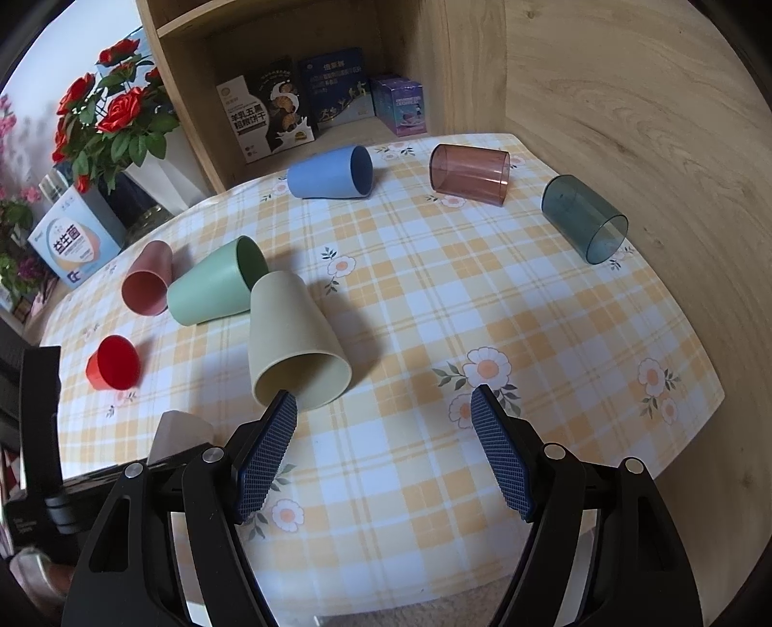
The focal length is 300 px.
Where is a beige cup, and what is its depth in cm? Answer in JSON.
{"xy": [296, 353], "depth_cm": 17.4}
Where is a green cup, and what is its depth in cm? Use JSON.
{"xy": [215, 288], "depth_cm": 24.6}
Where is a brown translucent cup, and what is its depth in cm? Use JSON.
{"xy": [470, 172], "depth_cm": 31.3}
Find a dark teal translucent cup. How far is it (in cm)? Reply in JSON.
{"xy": [588, 221], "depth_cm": 23.8}
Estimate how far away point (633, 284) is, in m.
0.25
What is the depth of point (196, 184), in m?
0.43
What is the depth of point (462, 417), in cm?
20.7
